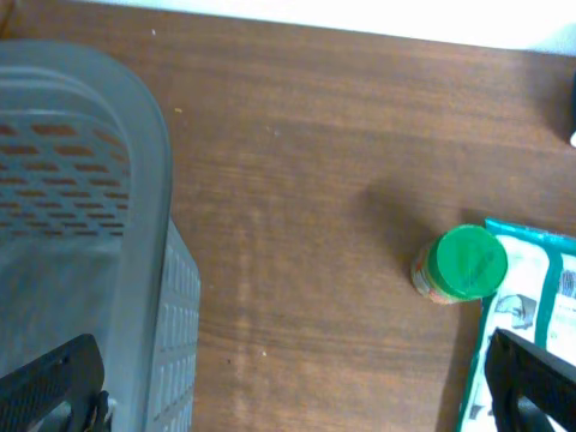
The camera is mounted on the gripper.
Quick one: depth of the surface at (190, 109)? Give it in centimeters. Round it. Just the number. 49
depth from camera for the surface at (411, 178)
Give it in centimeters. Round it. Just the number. 46
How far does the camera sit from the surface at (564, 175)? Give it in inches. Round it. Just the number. 18
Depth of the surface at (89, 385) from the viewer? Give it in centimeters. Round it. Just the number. 9
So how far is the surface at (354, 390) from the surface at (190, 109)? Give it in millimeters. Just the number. 380
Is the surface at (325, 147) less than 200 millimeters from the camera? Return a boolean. False
